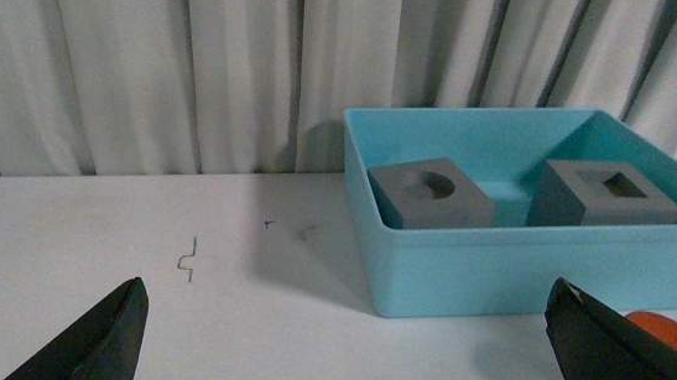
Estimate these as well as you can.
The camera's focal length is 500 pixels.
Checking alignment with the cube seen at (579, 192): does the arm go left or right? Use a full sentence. To grasp the cube seen at (579, 192), the jaws have to slide right.
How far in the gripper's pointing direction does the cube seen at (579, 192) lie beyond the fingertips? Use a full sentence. Ignoring sideways offset, the cube seen at (579, 192) is ahead of the fingertips along the approach axis by 12.4 in.
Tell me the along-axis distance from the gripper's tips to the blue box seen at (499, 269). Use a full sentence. Along the tool axis, the blue box seen at (499, 269) sits beyond the tool tip by 9.1 in.
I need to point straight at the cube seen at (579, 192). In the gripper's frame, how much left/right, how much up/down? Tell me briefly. Shift 10.3 in right and 6.7 in down.
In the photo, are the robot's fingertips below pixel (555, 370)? No.
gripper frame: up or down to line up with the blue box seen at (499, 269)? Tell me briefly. You'd move down.
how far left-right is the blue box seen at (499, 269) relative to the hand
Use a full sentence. Taken left-right from the claw, the blue box seen at (499, 269) is located 6.2 in right.
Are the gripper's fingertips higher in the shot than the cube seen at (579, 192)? No.
